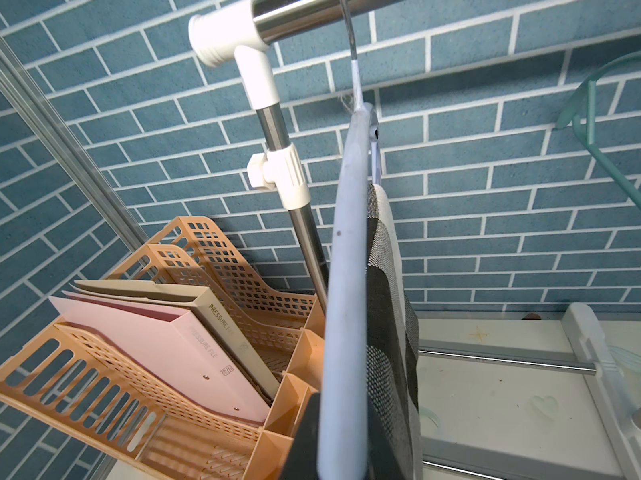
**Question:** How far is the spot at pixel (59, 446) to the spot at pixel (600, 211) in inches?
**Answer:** 37.8 inches

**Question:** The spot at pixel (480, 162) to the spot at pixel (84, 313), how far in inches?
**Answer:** 22.1 inches

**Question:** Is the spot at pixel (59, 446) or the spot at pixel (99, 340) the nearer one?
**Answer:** The spot at pixel (99, 340)

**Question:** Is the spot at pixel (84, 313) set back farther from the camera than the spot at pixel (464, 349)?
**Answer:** No

